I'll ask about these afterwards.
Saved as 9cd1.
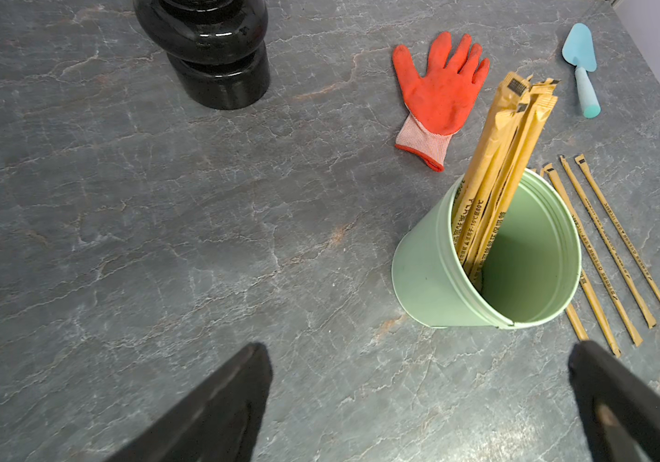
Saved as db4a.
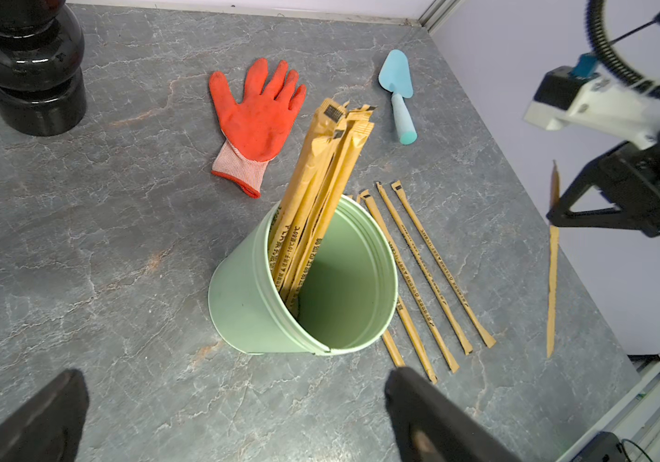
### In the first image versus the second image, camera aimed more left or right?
left

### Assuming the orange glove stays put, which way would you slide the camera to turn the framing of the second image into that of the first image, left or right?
left

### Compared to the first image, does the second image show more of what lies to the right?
yes

